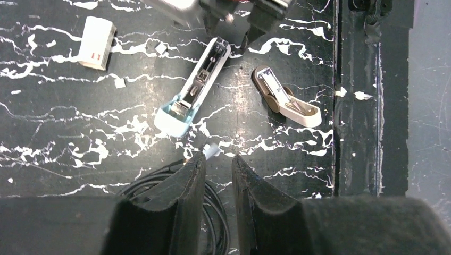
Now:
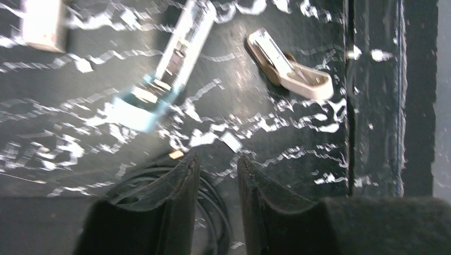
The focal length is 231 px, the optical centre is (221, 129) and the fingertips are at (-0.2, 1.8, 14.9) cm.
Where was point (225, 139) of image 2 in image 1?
[230, 154]
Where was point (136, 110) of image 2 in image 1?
[172, 120]
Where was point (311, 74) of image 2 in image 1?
[304, 105]
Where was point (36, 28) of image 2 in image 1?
[89, 50]
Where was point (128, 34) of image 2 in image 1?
[157, 60]
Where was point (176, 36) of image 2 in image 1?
[197, 65]
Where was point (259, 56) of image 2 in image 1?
[262, 87]
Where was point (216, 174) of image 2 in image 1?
[219, 184]
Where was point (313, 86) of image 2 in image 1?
[305, 115]
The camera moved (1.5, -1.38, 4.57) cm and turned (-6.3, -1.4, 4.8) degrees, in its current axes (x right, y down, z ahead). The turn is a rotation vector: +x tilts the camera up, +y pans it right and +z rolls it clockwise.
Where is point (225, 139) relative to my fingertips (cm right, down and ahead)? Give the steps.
Same point in image 1: (230, 154)
Lens distortion: small, but the point shifts too little to triangulate reliably
Depth ≈ 26.4 cm
Right of the camera = (x − centre x) × depth / focal length = (225 − 221) × 26.4 / 231 = 0.5 cm
Down from the camera = (y − centre y) × depth / focal length = (139 − 129) × 26.4 / 231 = 1.1 cm
Offset = (right, down, depth) − fingertips = (0.5, 1.1, 26.4) − (-0.2, 1.8, 14.9) = (0.7, -0.7, 11.5) cm
Between the fingers? no
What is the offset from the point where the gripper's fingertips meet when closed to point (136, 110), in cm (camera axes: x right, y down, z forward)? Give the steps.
Same point in image 1: (172, 120)
Lens distortion: small
Corrected for the turn = (172, 120) rotated by (6.3, 1.4, -4.8) degrees = (176, 98)
Shift in x = 176 − 136 = 40 px
Pixels from centre = 176 − 221 = -45 px
Depth = (focal length × move right − pixels from centre × move ahead) / shift = (231 × 1.5 − (-45) × 4.57) / 40 = (346.5 − (-205.65)) / 40 = 552.15 / 40 = 13.8 cm
Right of the camera = (x − centre x) × depth / focal length = (136 − 221) × 13.8 / 231 = -5.1 cm
Down from the camera = (y − centre y) × depth / focal length = (110 − 129) × 13.8 / 231 = -1.1 cm
Offset = (right, down, depth) − fingertips = (-5.1, -1.1, 13.8) − (-0.2, 1.8, 14.9) = (-4.9, -2.9, -1.1) cm
Between the fingers? no
